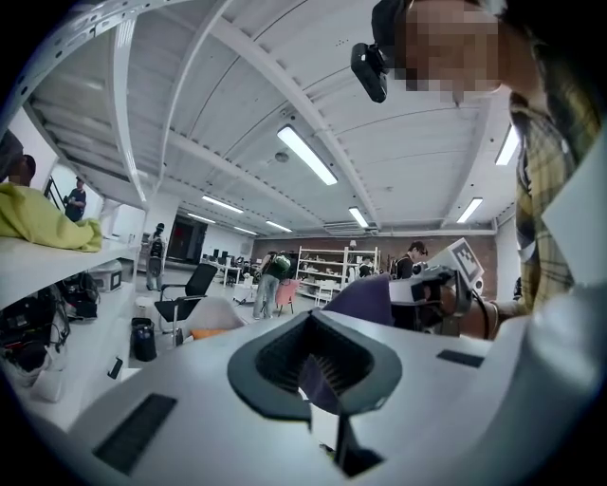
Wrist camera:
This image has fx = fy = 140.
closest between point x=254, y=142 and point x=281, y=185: point x=254, y=142
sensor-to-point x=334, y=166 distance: 2.31 metres
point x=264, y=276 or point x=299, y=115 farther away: point x=264, y=276
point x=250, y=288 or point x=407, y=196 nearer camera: point x=407, y=196
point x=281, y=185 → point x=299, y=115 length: 1.80 metres
